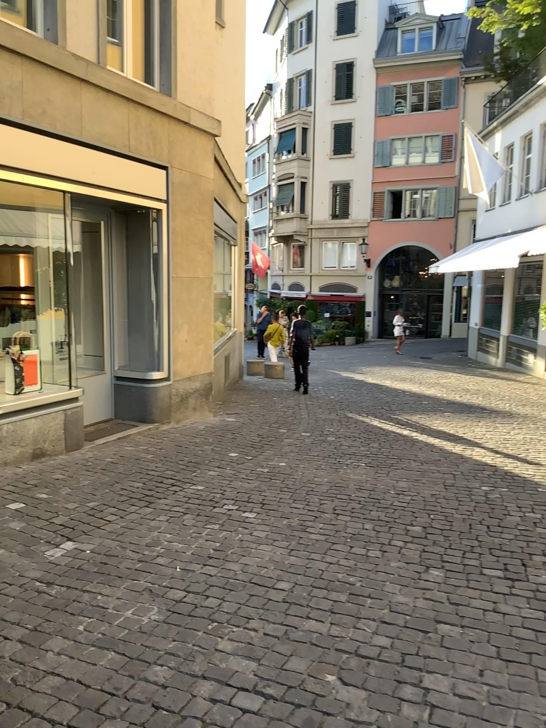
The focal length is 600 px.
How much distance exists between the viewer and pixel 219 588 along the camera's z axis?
2949 millimetres

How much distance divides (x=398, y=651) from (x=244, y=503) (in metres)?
1.97

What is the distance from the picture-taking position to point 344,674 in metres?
2.28

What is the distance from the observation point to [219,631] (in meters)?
2.56

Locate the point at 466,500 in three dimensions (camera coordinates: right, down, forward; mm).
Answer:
(1424, 1058, 4418)

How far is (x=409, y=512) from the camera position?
4.16 m

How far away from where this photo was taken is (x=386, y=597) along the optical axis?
9.50 feet

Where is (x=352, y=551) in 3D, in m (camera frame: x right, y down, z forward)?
(0.46, 1.12, 3.45)

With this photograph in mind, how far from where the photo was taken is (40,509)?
400cm

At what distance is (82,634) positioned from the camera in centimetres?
252

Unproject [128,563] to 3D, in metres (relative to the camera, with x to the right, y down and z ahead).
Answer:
(-0.77, 1.11, 3.22)

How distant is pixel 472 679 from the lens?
2.25m

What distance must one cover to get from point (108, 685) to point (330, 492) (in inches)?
103

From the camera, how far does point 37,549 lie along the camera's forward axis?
3393 mm
